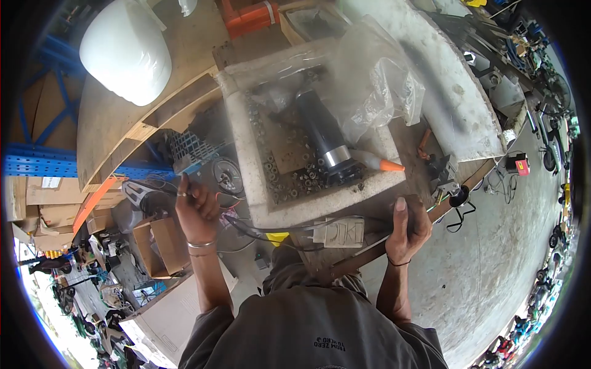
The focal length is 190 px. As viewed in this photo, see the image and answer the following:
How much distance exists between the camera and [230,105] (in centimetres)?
22.5

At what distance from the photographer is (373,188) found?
0.22 meters

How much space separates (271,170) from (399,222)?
8.00 inches

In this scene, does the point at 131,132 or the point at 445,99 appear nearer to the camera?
the point at 445,99

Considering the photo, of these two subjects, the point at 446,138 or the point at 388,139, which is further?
the point at 446,138

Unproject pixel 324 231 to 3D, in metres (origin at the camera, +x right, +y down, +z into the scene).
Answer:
(0.044, 0.076, 0.286)

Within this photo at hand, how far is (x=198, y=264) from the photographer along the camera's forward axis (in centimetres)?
30.7

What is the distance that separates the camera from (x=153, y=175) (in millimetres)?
1120

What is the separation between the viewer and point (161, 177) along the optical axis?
3.930ft

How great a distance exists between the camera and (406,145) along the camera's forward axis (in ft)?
1.00

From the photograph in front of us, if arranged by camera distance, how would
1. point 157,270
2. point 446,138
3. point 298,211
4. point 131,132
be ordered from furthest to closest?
point 157,270, point 131,132, point 446,138, point 298,211

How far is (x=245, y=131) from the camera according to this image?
224mm

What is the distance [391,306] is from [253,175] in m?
0.40

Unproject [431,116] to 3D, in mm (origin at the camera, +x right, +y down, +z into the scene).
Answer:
(261, -129, 282)

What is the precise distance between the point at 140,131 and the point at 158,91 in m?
0.17

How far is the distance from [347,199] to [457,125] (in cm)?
24.6

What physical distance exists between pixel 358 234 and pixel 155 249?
5.488ft

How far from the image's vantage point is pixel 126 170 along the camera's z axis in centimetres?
83.0

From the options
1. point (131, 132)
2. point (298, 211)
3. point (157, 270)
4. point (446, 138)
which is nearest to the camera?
point (298, 211)

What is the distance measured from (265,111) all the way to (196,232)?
0.24m

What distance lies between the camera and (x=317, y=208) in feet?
0.72

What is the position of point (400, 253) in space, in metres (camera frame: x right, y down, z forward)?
(0.161, 0.108, 0.247)
